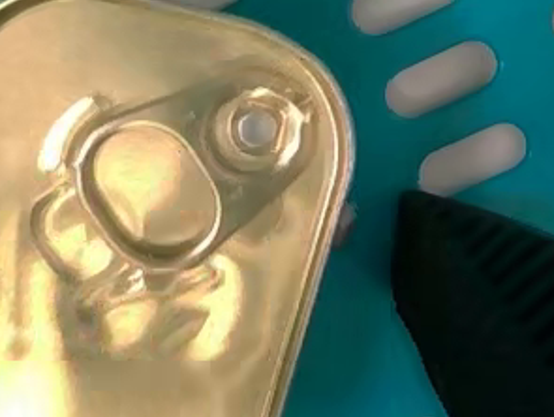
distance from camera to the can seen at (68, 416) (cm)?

10.8cm

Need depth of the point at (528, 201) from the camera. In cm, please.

15.3cm

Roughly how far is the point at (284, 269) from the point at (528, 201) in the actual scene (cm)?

7.1cm

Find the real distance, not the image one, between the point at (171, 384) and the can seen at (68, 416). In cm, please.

1.7cm

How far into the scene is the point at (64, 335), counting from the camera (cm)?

10.5cm

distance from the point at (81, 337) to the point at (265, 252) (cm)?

3.0cm

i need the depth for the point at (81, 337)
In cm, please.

10.5cm

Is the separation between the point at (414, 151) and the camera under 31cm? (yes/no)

yes

